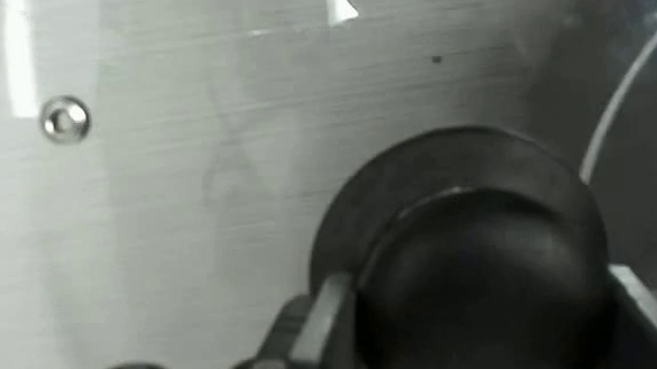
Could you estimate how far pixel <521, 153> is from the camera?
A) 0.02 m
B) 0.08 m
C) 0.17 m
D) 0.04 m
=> C
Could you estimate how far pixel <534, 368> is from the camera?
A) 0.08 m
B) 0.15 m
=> B
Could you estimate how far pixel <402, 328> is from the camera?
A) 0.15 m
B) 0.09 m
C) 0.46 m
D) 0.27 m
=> A
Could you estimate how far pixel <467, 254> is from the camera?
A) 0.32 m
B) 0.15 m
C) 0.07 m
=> B
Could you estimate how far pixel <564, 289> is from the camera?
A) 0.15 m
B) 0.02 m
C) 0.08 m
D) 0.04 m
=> A
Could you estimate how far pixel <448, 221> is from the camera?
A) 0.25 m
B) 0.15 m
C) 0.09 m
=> B
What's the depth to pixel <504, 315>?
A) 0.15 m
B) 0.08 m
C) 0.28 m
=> A
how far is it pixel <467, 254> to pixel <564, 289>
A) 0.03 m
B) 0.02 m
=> B
